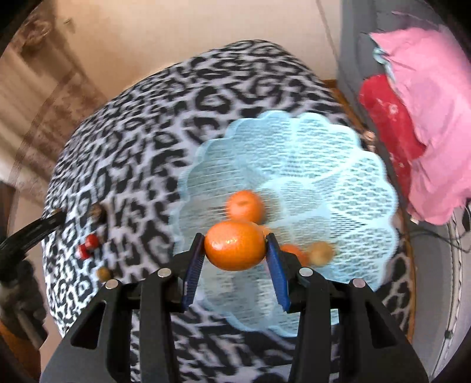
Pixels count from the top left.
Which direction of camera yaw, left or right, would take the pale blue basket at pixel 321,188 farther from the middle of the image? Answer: left
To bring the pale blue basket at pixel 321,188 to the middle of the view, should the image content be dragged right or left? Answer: left
